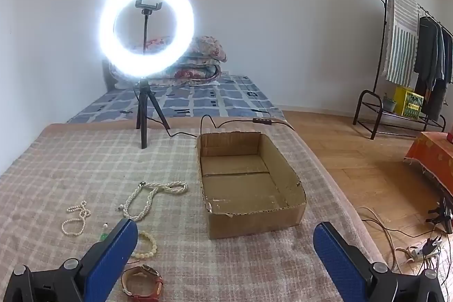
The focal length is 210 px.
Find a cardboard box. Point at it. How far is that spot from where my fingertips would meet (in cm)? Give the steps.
Where the fingertips would meet: at (225, 216), depth ≈ 12.9 cm
Cardboard box: at (253, 192), depth ≈ 42.9 cm
Ahead = object depth − fingertip depth = 42.9 − 12.9 = 30.0 cm
Right of the fingertips ≈ 5.9 cm
Down from the fingertips ≈ 3.4 cm
Total distance = √(ahead² + right² + down²) = √(30.0² + 5.9² + 3.4²) = 30.8 cm
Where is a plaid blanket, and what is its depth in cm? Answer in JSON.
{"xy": [251, 300], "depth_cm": 24.2}
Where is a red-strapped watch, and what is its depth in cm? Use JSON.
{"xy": [151, 298], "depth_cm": 22.4}
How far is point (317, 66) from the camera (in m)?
1.721
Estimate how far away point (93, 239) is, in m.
0.300
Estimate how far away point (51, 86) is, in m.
0.646
